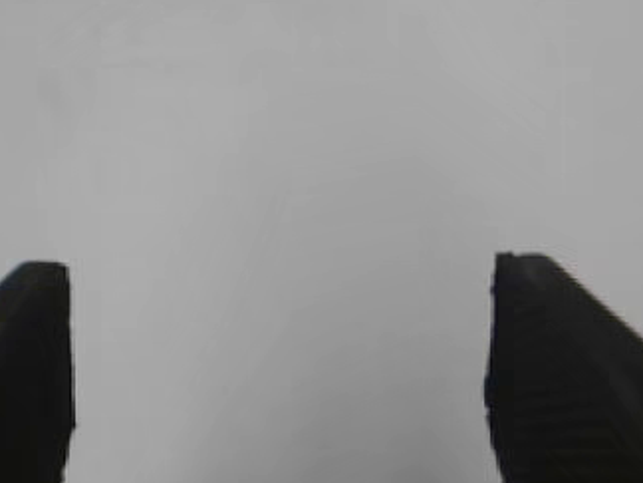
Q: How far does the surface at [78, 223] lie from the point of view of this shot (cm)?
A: 38.7 cm.
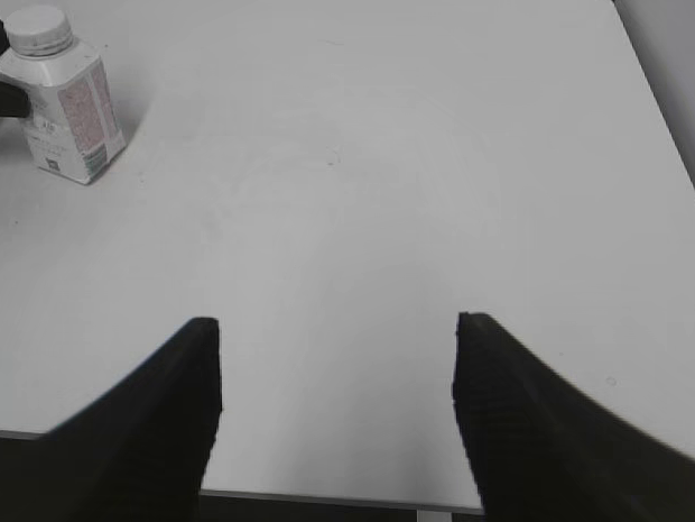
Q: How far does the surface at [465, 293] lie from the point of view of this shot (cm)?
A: 40.1 cm.
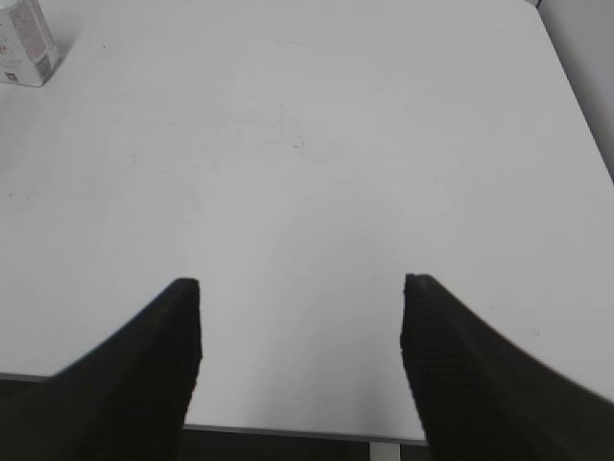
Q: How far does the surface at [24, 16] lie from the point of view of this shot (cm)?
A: 45.7 cm.
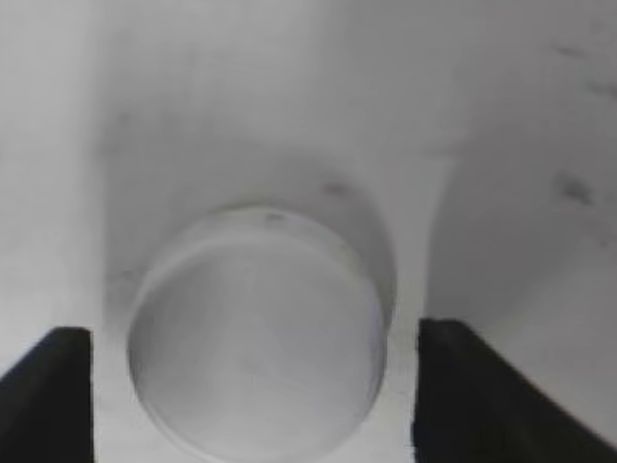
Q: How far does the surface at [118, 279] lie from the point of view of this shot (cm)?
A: 13.3 cm.
